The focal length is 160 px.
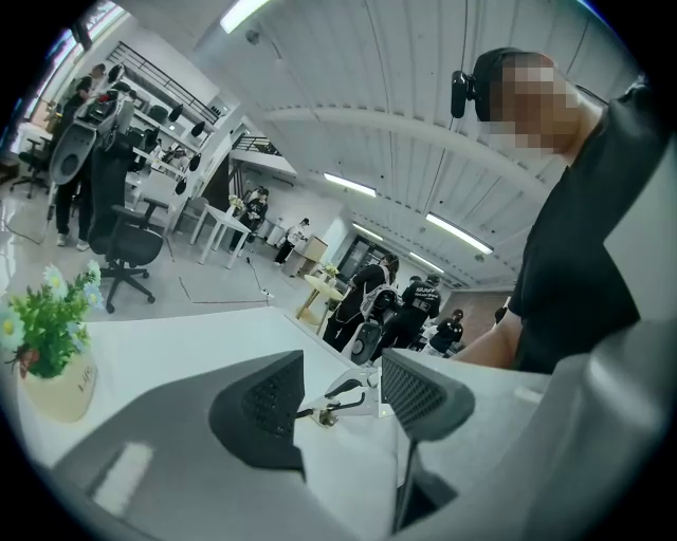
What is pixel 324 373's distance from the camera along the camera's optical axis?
1.497 ft

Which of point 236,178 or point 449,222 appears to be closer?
point 449,222

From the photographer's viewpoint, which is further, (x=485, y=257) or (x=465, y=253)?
(x=465, y=253)

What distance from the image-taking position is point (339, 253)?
442.4cm

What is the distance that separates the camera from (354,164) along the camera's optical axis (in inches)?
109.25

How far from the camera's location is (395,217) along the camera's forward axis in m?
3.766

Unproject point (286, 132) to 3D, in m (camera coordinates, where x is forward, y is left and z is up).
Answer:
(2.666, 1.128, 2.914)

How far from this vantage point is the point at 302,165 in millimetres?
3747

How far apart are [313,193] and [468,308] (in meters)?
5.327

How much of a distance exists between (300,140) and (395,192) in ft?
7.342

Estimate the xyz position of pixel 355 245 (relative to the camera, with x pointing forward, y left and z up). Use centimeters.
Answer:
(431.8, -44.2, 67.8)

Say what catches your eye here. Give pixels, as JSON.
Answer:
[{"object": "dark shirt", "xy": [430, 287]}]

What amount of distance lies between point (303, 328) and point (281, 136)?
404.8 cm

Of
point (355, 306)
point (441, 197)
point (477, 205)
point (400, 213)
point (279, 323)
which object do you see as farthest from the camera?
point (400, 213)

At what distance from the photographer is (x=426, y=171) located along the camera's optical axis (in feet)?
6.309

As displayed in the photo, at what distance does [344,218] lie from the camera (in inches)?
170.48

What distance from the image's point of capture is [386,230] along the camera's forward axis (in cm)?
428.2

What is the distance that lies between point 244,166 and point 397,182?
5247 millimetres
